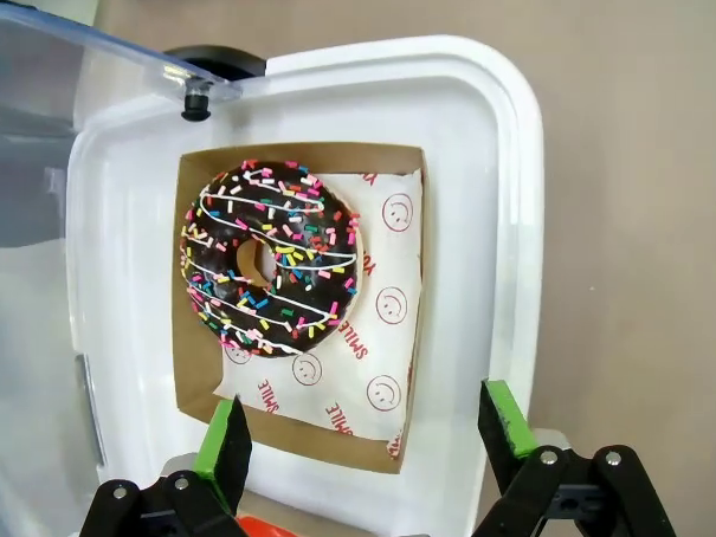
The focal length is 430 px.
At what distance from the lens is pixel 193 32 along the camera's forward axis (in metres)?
0.24

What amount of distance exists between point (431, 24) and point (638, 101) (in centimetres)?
11.0

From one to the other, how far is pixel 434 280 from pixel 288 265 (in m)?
0.07

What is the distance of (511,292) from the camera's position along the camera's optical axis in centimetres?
16.8

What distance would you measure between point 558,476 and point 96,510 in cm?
10.8

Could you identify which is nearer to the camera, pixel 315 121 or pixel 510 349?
pixel 510 349

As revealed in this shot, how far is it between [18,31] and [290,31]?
0.16 meters

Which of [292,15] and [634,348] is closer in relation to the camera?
[634,348]

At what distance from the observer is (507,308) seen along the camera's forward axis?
6.63 inches

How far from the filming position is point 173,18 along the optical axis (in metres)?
0.25

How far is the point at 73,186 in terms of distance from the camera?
0.859ft

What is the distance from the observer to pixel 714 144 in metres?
0.15

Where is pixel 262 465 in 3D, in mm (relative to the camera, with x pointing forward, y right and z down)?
(242, -59, 122)

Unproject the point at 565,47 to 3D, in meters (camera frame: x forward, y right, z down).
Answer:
(0.171, 0.100, -0.106)

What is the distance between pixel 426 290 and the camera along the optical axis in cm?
19.7

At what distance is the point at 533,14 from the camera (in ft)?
0.57

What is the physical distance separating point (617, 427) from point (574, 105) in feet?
0.52

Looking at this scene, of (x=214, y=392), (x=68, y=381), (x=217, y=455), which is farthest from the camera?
(x=68, y=381)

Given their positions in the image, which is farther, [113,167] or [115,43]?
[113,167]

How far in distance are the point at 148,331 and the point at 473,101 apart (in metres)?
0.24

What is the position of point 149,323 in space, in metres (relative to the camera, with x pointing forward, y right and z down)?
(0.264, -0.140, 0.037)

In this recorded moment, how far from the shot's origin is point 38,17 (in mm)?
87

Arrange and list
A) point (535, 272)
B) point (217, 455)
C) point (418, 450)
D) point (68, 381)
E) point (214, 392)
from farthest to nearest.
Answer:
point (68, 381) > point (214, 392) > point (418, 450) > point (535, 272) > point (217, 455)
